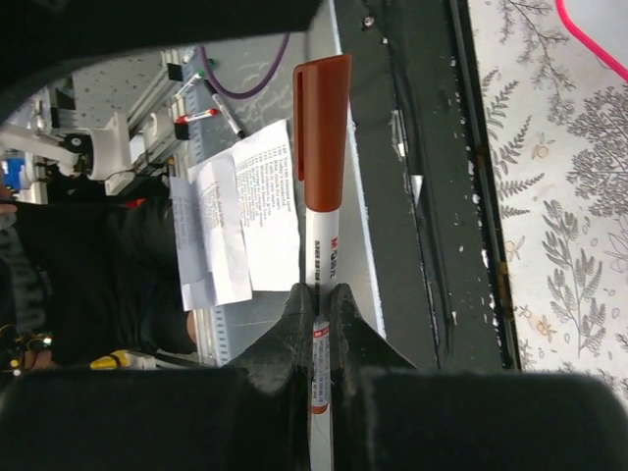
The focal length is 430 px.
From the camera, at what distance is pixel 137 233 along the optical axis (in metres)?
0.87

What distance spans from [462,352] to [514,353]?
0.04m

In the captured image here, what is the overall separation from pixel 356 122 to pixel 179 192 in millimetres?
378

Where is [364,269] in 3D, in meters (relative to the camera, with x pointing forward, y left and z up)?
(0.437, -0.052, -0.035)

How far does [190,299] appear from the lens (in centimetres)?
67.9

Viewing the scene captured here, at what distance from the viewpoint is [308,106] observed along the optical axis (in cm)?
10.7

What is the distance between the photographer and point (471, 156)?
0.34 meters

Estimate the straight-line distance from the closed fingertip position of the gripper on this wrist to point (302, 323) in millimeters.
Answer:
46

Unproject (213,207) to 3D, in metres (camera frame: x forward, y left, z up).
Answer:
(0.663, 0.156, 0.043)

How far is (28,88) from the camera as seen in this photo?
12.7 cm

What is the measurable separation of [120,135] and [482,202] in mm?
846

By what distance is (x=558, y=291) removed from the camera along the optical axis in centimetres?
29.5

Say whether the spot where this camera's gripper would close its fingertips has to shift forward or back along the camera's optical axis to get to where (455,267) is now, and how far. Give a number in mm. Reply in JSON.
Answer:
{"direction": "forward", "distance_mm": 207}

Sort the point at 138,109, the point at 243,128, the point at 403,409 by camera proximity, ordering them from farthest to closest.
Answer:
the point at 138,109 → the point at 243,128 → the point at 403,409

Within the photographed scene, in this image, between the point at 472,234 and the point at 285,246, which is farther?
the point at 285,246

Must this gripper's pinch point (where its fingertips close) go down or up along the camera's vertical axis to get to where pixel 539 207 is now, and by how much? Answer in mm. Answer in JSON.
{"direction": "up", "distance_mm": 40}

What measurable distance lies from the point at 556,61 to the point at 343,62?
0.836ft

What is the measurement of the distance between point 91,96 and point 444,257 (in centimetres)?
206.3

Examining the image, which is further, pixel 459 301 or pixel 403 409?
pixel 459 301

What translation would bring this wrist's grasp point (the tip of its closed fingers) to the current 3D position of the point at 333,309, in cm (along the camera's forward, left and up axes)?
(-3.5, -0.2, 0.0)

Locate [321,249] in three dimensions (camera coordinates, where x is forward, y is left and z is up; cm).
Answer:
(12.9, -0.2, -0.4)

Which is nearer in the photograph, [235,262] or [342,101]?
[342,101]

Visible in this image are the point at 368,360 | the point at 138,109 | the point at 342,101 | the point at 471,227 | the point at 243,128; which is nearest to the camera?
the point at 368,360

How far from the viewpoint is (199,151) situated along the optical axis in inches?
27.91

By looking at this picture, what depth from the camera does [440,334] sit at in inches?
14.65

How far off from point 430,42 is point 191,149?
48.2cm

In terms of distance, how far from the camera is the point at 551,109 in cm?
29.0
